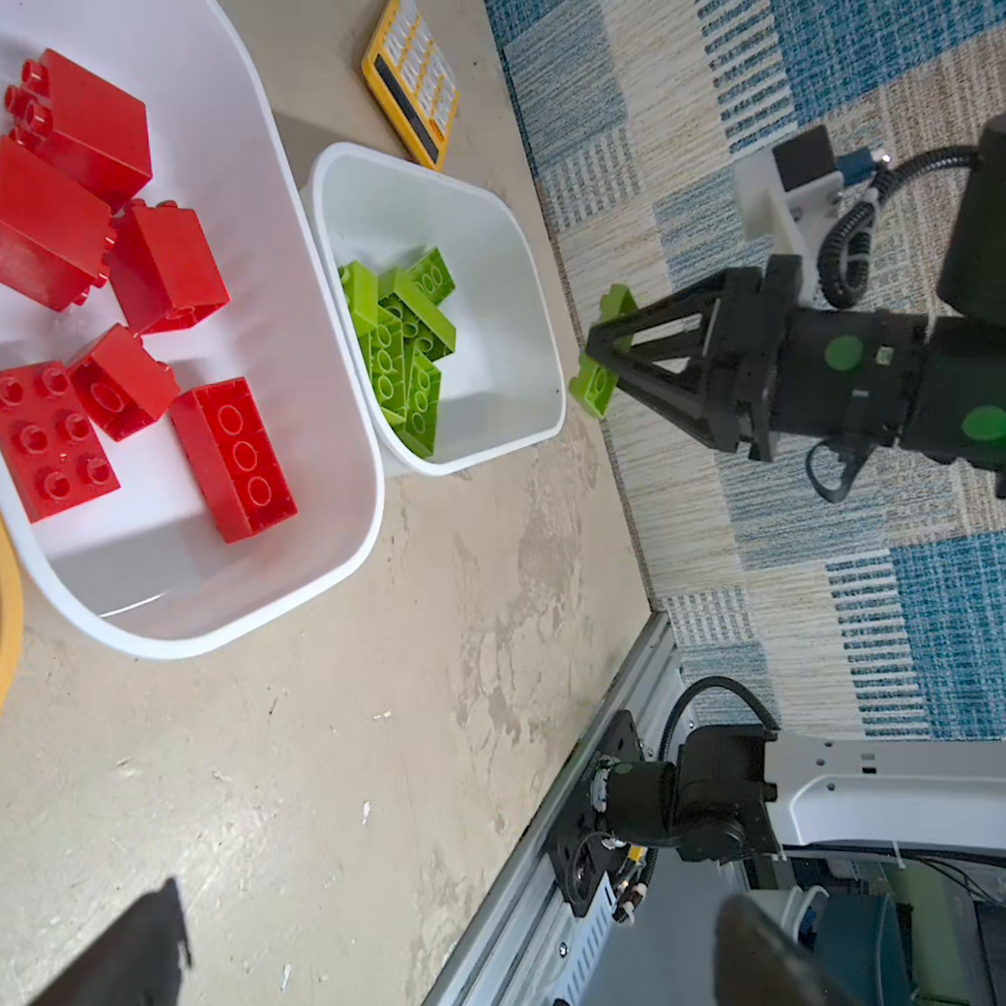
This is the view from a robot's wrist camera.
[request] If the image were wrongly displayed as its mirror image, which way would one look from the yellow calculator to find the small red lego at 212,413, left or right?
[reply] right
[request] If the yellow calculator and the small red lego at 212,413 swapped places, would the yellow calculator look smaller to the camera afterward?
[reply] no
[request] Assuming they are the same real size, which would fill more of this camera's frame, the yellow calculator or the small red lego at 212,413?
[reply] the small red lego
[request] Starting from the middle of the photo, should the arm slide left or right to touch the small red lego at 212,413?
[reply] left
